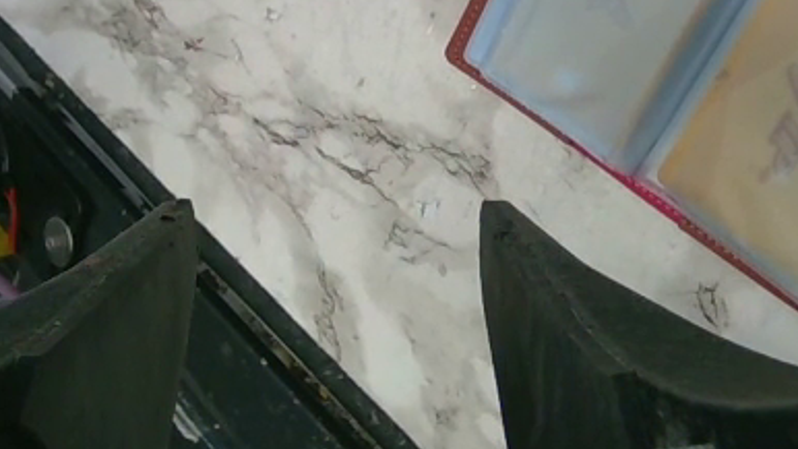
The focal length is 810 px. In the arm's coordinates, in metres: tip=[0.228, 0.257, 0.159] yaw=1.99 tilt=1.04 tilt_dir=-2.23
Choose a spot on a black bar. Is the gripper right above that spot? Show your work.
Black bar: pixel (278, 414)
Going straight down, the gripper lands at: (627, 167)
Gap right in the image: about -0.175 m
Gap up in the image: about -0.121 m
Image right, in the arm's axes = (cos(yaw), sin(yaw)) = (cos(1.99), sin(1.99)) = (-0.407, 0.913)
Image up, in the arm's axes = (-sin(yaw), cos(yaw)) = (-0.913, -0.407)
Move = gap right * image right + gap up * image up = -0.175 * (-0.407, 0.913) + (-0.121) * (-0.913, -0.407) = (0.182, -0.111) m
Target = tip + move = (0.228, 0.257) + (0.182, -0.111) = (0.410, 0.146) m
Length of the move = sqrt(0.182^2 + (-0.111)^2) = 0.213 m
Lined up (within 0.02 m)? 0.213 >= 0.02, so no
